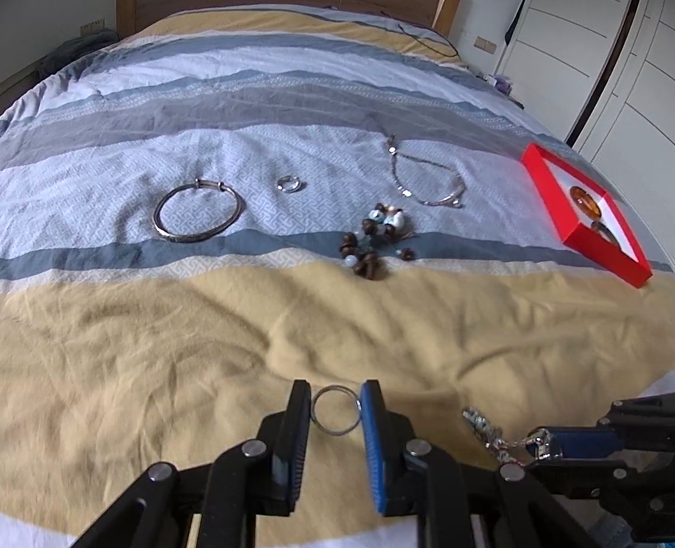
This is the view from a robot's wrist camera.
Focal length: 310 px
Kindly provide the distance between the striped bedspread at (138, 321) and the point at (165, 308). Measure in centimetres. 1.9 centimetres
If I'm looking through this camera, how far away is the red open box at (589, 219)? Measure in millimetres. 376 millimetres
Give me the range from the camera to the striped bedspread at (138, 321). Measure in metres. 0.151 metres
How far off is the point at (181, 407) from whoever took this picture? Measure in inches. 5.0 inches
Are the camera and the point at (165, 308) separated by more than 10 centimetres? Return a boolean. True
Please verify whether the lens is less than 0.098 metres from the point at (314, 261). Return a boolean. False
